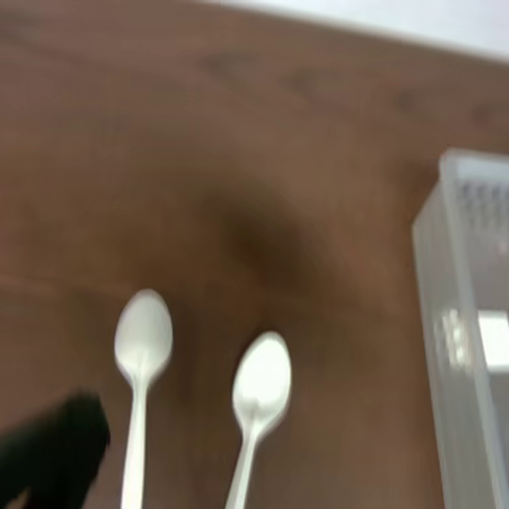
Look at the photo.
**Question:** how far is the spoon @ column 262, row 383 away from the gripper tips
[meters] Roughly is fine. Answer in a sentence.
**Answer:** Measured from the fingertips, the spoon @ column 262, row 383 is 0.23 m away.

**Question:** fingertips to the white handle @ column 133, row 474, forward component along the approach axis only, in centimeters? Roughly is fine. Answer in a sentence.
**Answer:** In the pointing direction, the distance still to close between the jaws and the white handle @ column 133, row 474 is 12 cm.

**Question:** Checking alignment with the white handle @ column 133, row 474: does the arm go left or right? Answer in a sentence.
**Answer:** The white handle @ column 133, row 474 is positioned to the gripper's left.

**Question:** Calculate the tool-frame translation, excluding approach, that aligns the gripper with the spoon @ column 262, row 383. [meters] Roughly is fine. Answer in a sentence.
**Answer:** It's 0.04 m to the left and 0.14 m down in the gripper's frame.

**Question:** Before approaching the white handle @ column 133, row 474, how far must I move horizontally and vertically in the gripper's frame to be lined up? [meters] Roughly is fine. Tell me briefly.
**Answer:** It's 0.11 m to the left and 0.17 m down.

